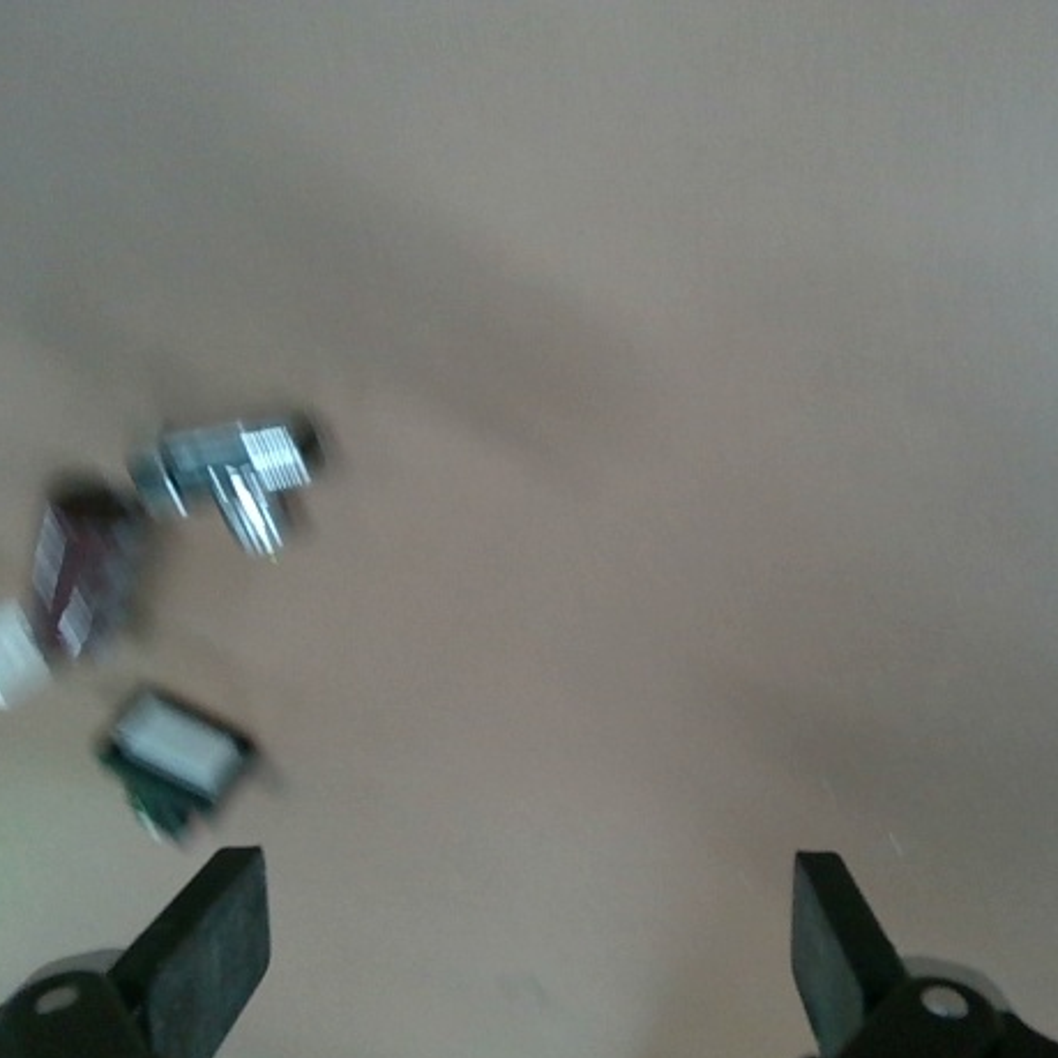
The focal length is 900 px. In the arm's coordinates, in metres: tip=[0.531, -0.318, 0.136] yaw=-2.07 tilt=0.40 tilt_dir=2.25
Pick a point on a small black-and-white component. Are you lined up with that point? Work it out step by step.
Small black-and-white component: pixel (178, 754)
Where the gripper would land: (621, 563)
Offset right in the image ≈ -0.168 m
Offset up in the image ≈ -0.083 m
Image right, in the arm's axes = (cos(yaw), sin(yaw)) = (cos(-2.07), sin(-2.07)) = (-0.479, -0.878)
Image up, in the arm's axes = (-sin(yaw), cos(yaw)) = (0.878, -0.479)
Move = offset right * image right + offset up * image up = -0.168 * (-0.479, -0.878) + (-0.083) * (0.878, -0.479) = (0.008, 0.187) m
Target = tip + move = (0.531, -0.318) + (0.008, 0.187) = (0.539, -0.131) m
Length of the move = sqrt(0.008^2 + 0.187^2) = 0.187 m
Lined up (within 0.02 m)? 0.187 >= 0.02, so no
